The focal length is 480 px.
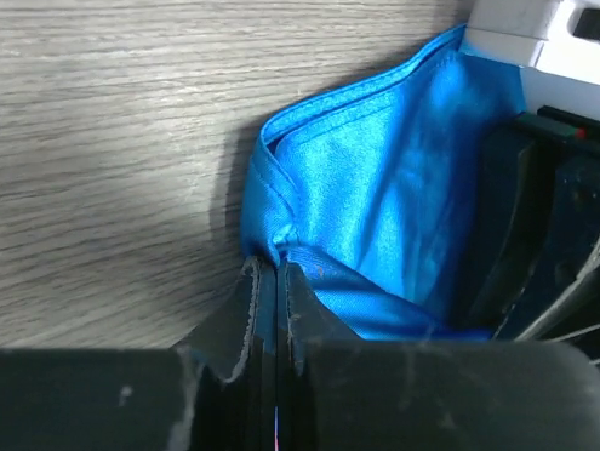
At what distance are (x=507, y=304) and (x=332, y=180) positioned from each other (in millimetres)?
111

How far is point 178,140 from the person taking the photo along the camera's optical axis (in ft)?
0.43

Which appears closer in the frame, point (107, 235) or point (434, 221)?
point (107, 235)

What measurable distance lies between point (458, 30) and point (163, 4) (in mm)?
118

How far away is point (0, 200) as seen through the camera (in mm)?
108

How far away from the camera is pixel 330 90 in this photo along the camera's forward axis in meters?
0.16

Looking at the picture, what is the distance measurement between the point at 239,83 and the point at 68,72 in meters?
0.05

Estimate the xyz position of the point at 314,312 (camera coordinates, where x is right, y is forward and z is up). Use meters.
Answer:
(0.003, 0.098, -0.018)

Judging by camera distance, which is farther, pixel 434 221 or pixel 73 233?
pixel 434 221

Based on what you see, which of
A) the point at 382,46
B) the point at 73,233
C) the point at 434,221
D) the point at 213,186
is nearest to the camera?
the point at 73,233

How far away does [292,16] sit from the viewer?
0.14 meters

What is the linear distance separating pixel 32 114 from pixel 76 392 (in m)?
0.10

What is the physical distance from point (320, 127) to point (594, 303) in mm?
141

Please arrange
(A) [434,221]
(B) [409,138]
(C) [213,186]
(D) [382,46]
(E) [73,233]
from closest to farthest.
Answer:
(E) [73,233] → (C) [213,186] → (D) [382,46] → (B) [409,138] → (A) [434,221]

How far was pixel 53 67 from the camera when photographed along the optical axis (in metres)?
0.11

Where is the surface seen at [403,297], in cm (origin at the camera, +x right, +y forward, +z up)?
(4.5, 20.9, -3.1)

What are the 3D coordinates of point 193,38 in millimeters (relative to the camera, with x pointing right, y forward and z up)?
(-28, 124, 50)

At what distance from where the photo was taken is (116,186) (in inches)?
4.87

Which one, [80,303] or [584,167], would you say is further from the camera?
[584,167]

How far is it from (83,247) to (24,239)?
0.56 inches

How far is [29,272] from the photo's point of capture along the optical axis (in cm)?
11.6

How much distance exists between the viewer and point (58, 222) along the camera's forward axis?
0.385 ft

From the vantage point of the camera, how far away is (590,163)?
17.5cm
